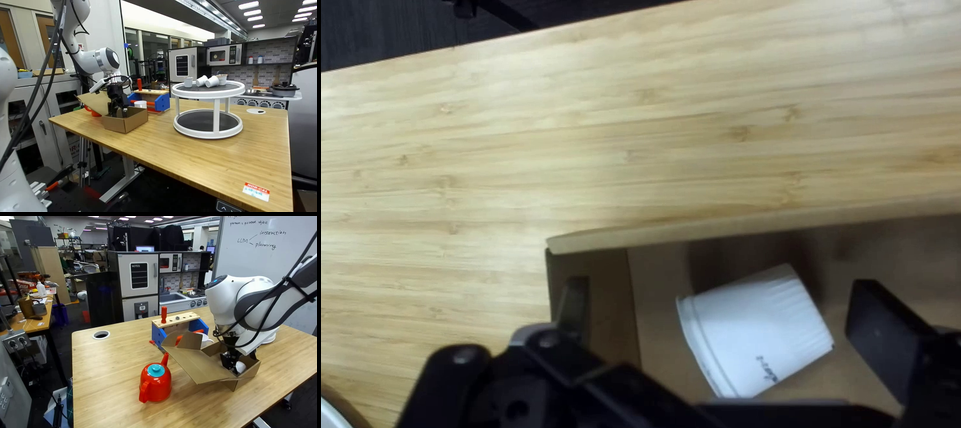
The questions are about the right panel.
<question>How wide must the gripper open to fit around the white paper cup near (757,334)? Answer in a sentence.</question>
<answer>A gripper closing on the white paper cup near (757,334) needs an opening of about 1.8 in.</answer>
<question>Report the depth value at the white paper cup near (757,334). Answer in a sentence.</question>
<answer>The white paper cup near (757,334) appears at a camera distance of 6.6 in.</answer>
